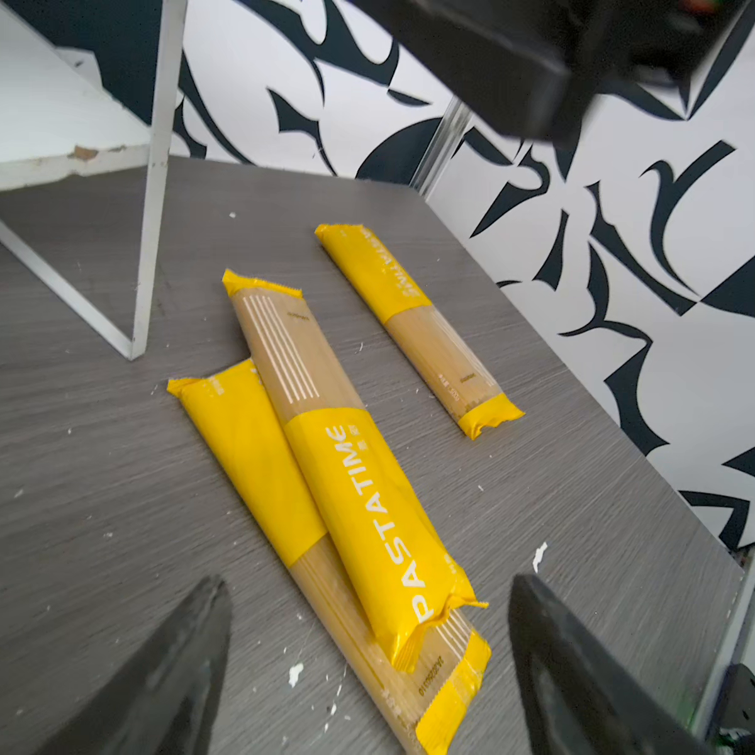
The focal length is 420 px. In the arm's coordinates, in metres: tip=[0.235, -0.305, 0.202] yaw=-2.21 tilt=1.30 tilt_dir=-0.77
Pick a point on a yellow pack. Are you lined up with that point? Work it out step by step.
Yellow pack: at (361, 497)
Spot straight below the gripper: (202, 736)
Error right in the picture ≈ 0.062 m
Error up in the picture ≈ 0.109 m
Picture right, in the arm's axes = (cos(yaw), sin(yaw)) = (cos(-2.21), sin(-2.21)) = (-0.597, -0.803)
Picture up, in the arm's axes = (-sin(yaw), cos(yaw)) = (0.803, -0.597)
Move = error right × picture right + error up × picture up = 0.062 × (-0.597, -0.803) + 0.109 × (0.803, -0.597) = (0.051, -0.115) m
Target = tip + move = (0.235, -0.305) + (0.051, -0.115) = (0.286, -0.420) m
Length of the move = √(0.051² + (-0.115)²) = 0.126 m
Lined up (within 0.02 m)? 0.126 ≥ 0.02, so no
